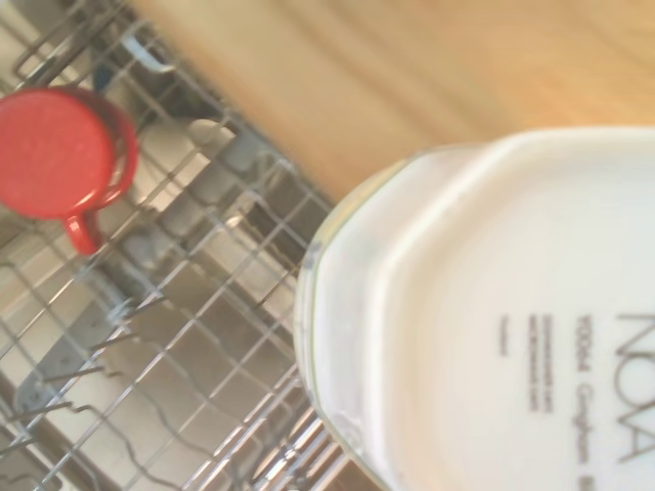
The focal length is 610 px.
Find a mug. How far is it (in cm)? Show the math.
Pixel: (69, 150)
Opposite edges: (69, 87), (69, 236)
Span in pixels = 236 - 87 = 149 px
Physical span: about 9.5 cm
Distance from the camera = focal length * physical span / span in pixels = 610 * 9.5 / 149 = 38.9 cm
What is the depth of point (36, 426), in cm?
45.6
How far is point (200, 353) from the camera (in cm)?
45.9
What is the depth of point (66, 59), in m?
0.440
